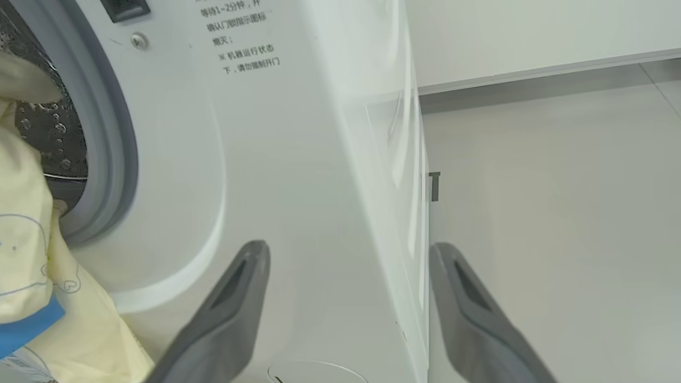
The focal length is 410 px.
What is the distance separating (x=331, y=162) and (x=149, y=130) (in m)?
0.110

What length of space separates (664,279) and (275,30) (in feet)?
1.802

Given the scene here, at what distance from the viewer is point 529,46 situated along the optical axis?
72.9 centimetres

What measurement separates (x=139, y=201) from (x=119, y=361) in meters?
0.163

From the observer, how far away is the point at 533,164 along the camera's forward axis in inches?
27.35

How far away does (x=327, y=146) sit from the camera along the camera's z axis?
211mm

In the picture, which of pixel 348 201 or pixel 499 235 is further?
pixel 499 235

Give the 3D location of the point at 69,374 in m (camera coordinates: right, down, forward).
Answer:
(-0.223, 0.150, 0.323)

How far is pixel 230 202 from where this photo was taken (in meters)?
0.245

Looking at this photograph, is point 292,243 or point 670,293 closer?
point 292,243

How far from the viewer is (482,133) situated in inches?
31.17

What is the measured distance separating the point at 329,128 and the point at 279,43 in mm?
45

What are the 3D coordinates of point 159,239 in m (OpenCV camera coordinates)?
(-0.137, 0.036, 0.307)

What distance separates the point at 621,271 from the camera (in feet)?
1.681

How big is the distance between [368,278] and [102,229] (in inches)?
8.01

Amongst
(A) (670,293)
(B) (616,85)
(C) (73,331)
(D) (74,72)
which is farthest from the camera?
(B) (616,85)

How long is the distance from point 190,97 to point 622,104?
790 millimetres

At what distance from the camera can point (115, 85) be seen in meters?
0.223

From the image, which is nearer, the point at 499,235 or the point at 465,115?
the point at 499,235

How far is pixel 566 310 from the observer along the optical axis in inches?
19.35

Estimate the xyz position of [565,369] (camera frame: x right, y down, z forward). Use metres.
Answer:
(0.243, 0.193, 0.440)

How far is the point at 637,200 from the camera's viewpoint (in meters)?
0.586

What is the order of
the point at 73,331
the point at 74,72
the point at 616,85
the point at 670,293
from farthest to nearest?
the point at 616,85
the point at 670,293
the point at 73,331
the point at 74,72
